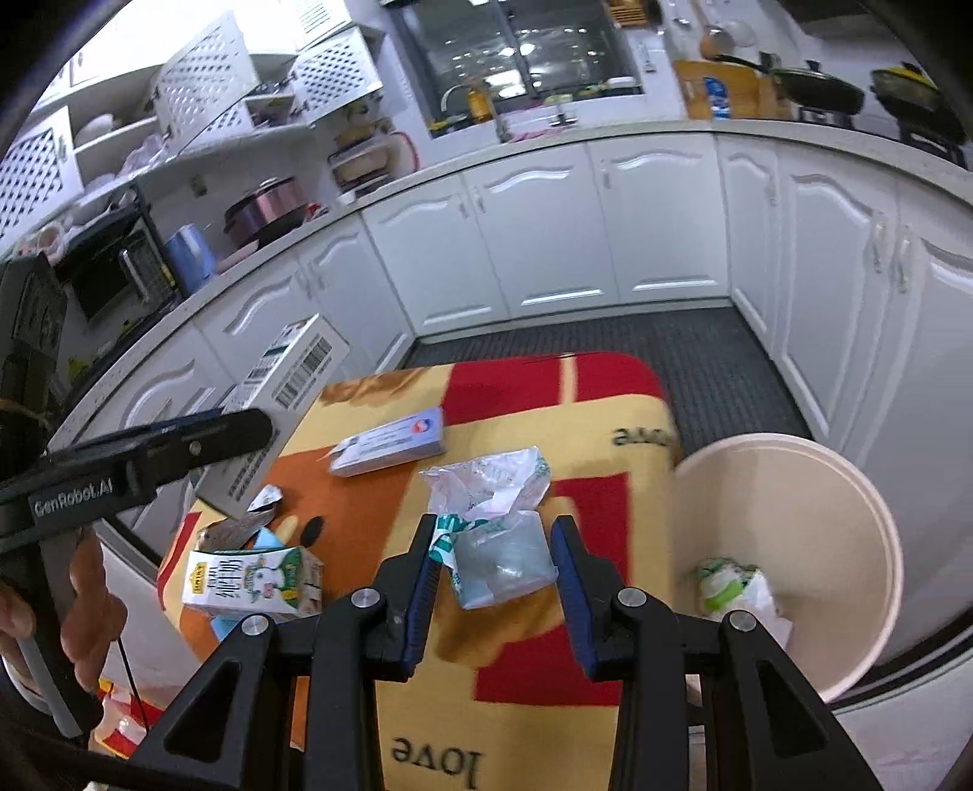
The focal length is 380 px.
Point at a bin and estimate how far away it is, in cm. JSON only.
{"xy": [778, 504], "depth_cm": 32.1}
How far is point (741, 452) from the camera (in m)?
0.314
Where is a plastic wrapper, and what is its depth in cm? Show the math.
Position in the image: (488, 536)
Edge pixels: (432, 541), (540, 520)
Apparent span = √((540 - 432)² + (541 - 520)²) = 110 px
Actual span ≈ 3.2 cm
Distance from the camera = focal length · actual span / apparent span = 380 · 3.2 / 110 = 11.1 cm
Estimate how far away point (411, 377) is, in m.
0.449
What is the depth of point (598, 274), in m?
1.307
